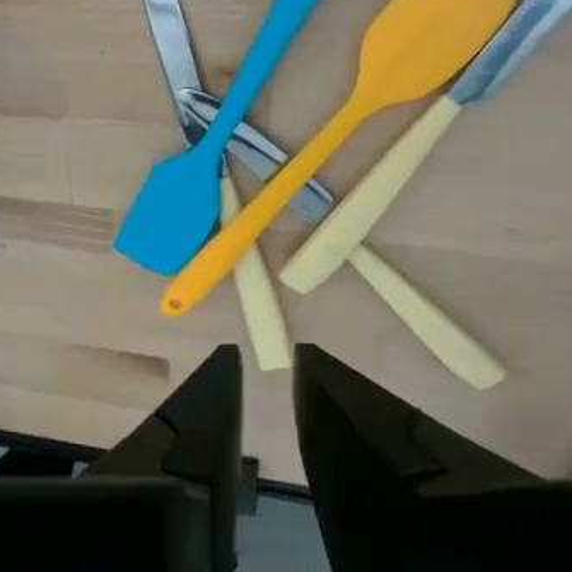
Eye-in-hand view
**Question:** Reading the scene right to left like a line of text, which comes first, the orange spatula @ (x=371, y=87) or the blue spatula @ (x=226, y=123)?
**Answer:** the orange spatula

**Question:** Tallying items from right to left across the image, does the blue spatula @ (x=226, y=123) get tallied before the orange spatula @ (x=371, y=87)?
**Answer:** no

